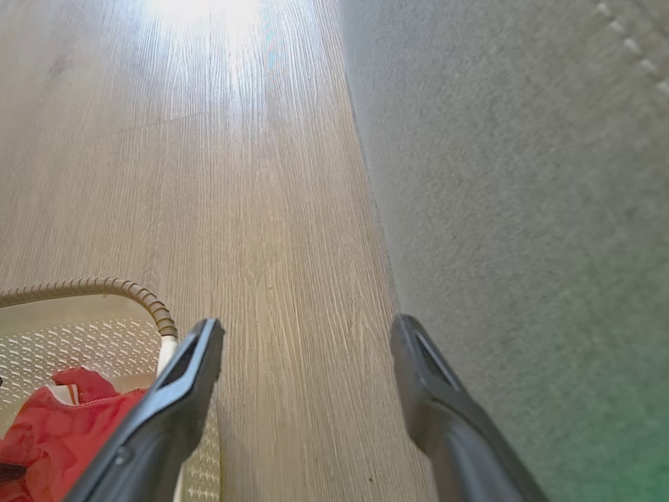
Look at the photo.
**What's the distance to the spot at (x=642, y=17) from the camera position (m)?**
0.084m

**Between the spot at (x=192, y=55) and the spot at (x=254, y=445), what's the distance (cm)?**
59.9cm

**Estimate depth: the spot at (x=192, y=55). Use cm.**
66.9cm

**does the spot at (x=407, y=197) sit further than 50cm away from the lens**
No

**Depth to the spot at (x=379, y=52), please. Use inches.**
9.2in

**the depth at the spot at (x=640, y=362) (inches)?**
3.2in

